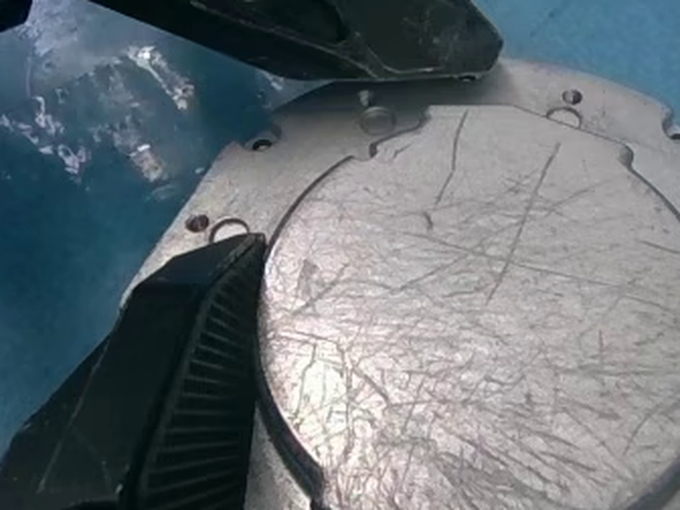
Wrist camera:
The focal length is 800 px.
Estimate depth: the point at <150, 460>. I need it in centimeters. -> about 6.7 cm
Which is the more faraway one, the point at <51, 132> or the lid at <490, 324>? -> the point at <51, 132>
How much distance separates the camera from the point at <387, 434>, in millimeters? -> about 87 mm
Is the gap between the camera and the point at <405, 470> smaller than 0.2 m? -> yes
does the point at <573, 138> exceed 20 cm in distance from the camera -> no
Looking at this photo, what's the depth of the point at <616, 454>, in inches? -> about 3.3 in
